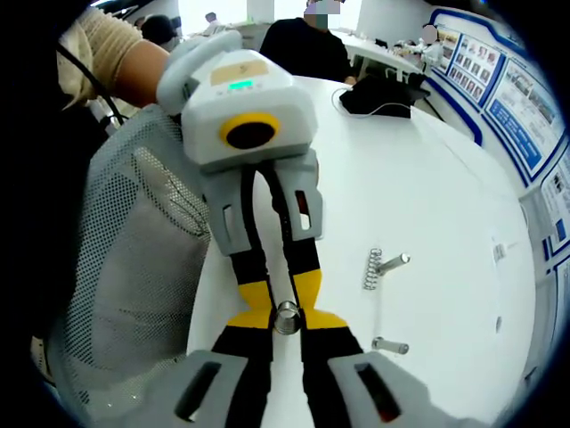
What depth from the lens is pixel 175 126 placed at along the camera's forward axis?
6.59 inches

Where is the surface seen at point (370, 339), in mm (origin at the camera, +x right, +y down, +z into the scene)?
(97, 142, 176)

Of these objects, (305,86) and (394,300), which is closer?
(394,300)

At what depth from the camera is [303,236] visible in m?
0.12

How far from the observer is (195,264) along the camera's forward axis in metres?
0.28

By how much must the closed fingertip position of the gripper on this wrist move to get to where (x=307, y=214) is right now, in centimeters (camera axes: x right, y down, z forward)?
(0.9, -6.6, 0.5)

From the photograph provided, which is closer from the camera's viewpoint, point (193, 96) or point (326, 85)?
point (193, 96)

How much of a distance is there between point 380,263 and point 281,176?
7.00 inches

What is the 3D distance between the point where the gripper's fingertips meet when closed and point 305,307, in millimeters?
9

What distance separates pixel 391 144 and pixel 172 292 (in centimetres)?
47.7

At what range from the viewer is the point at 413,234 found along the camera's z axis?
9.48 inches

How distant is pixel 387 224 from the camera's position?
24.6 cm

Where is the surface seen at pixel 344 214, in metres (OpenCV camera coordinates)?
(0.076, -0.008, 0.250)

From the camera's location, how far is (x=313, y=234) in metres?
0.13

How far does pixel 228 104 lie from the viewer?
2.40 inches

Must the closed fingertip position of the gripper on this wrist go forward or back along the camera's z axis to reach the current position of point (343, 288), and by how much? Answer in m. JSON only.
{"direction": "forward", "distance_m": 0.079}

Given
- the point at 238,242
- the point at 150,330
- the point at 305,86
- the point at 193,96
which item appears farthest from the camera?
the point at 305,86

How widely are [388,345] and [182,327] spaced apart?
273 millimetres

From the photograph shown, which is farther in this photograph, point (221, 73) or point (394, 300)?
point (394, 300)

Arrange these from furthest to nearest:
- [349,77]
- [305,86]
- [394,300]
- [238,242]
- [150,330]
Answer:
[349,77] > [305,86] > [394,300] > [150,330] > [238,242]

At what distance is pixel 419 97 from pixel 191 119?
55.8 centimetres

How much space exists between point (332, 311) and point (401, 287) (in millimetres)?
101

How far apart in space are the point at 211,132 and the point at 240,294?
0.580 ft

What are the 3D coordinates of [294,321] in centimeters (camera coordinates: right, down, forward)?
(0.4, 6.6, 11.1)

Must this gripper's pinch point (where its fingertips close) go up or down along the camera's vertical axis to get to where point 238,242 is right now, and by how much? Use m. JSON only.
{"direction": "up", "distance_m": 0.047}

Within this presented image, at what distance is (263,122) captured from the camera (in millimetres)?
72

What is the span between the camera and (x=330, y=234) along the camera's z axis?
23.5cm
